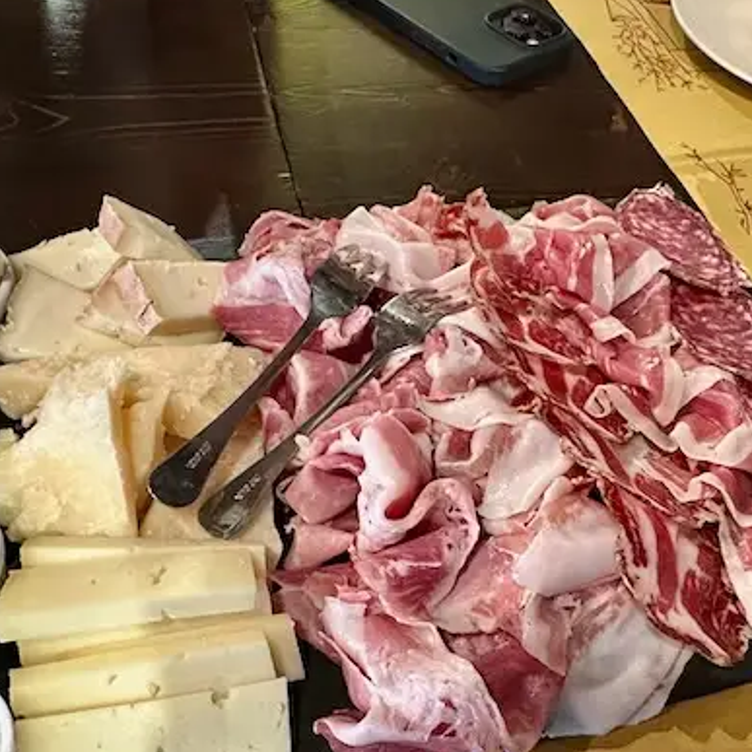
Seen from the camera, the white cheese slice at pixel (175, 640) lies at a depth of 14.7in.
Seen from the camera, the serving fork at pixel (271, 465) lies at a depth of 16.3in.
Seen from the camera, the point at (109, 339) lies at a depth of 17.8in.
Seen from the camera, the point at (115, 183) lies at a depth of 21.1in.
Seen from the camera, the point at (482, 486) lies at a depth of 16.3in.
Seen from the camera, the point at (583, 158) lies at a depth of 23.3in.
